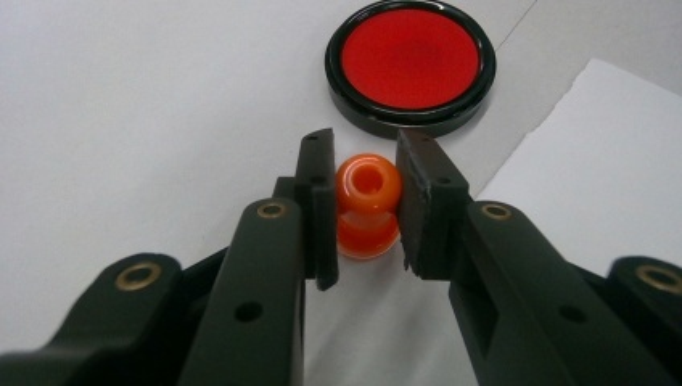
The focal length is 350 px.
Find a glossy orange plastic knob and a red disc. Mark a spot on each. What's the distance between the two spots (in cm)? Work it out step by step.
Glossy orange plastic knob: pixel (367, 176), depth: about 10.4 cm
Red disc: pixel (410, 52), depth: about 14.2 cm
Offset across the image: about 5.6 cm
Depth offset = 14.2 - 10.4 = 3.8 cm
Total distance = sqrt(offset across the image^2 + depth offset^2) = sqrt(5.6^2 + 3.8^2) = 6.8 cm
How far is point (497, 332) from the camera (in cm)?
6.3
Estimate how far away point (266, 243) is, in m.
0.066
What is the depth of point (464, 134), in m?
0.138
